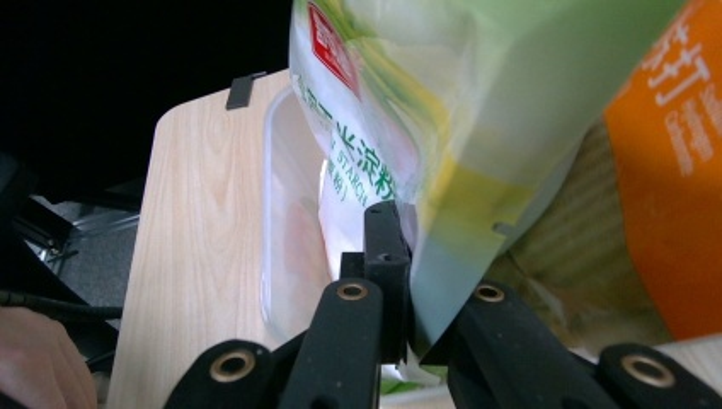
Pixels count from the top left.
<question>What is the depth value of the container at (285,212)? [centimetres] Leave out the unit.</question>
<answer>16</answer>
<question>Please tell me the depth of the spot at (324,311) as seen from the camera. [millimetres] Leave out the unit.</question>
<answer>66</answer>
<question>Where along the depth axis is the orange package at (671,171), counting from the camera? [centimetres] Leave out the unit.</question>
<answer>9</answer>
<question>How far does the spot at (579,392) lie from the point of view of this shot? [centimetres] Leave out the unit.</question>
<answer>5</answer>
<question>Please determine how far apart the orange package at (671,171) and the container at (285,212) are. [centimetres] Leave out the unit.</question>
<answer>13</answer>
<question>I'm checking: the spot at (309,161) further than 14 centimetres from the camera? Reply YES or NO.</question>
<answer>YES</answer>
